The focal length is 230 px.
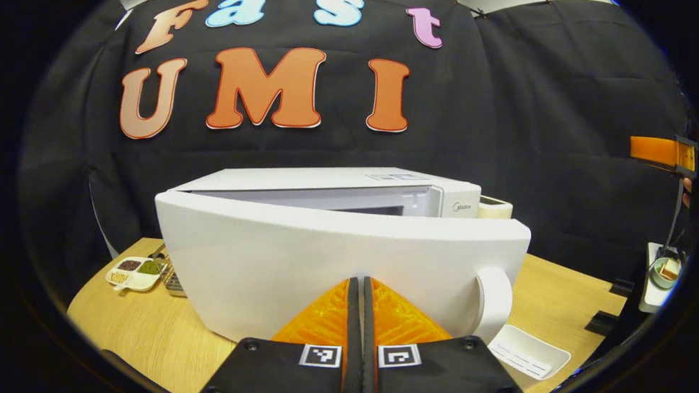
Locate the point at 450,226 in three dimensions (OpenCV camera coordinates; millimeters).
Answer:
(74, 26, 156)

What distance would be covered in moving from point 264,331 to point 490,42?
1340mm

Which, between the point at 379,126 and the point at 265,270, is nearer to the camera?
the point at 265,270

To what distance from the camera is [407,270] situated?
0.153 m

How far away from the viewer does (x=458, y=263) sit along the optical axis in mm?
146

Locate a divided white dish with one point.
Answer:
(134,273)

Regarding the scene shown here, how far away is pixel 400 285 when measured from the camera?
0.157 metres

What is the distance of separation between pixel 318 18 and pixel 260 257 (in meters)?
0.916

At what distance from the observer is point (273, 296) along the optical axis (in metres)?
0.180

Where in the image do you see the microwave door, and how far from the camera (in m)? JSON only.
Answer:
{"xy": [329, 266], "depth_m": 0.159}

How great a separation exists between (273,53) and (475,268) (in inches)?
33.24

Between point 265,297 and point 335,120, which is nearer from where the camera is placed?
point 265,297

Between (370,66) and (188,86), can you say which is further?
(370,66)

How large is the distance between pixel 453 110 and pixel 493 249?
0.913 meters

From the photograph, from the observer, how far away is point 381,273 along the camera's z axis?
0.510 feet

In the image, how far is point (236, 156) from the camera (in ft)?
2.208

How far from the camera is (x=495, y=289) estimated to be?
0.127 m

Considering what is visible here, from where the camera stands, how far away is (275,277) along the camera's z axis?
0.562ft

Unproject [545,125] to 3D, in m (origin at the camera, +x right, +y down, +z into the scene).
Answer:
(0.823, -0.328, 0.653)

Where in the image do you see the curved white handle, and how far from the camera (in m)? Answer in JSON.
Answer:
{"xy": [495, 294], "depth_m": 0.121}
